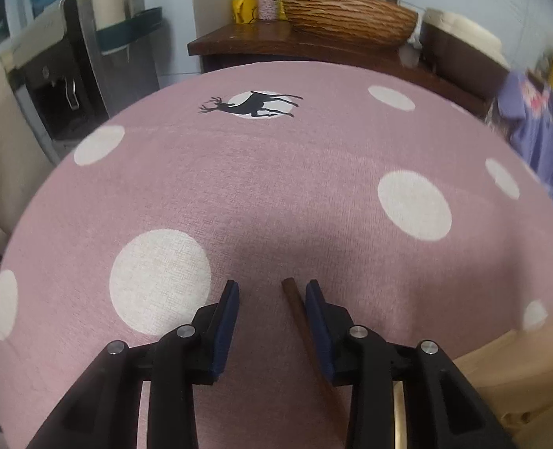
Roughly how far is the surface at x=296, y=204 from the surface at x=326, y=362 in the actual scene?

4.4 inches

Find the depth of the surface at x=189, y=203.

6.4 inches

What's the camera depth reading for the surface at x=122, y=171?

7.1 inches

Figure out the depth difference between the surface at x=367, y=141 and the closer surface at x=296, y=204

1.8 inches

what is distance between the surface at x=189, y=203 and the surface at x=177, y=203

0.4 inches

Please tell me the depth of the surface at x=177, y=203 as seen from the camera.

6.4 inches

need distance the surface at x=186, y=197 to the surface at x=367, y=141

6.7 inches

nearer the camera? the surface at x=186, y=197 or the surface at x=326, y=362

the surface at x=326, y=362

